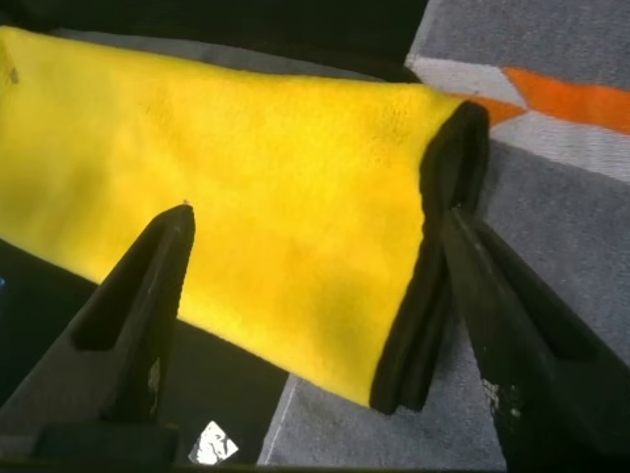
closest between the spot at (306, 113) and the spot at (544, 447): spot at (544, 447)
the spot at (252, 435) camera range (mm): 224
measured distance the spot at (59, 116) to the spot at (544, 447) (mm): 285
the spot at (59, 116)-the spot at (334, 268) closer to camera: spot at (334, 268)
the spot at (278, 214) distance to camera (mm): 208
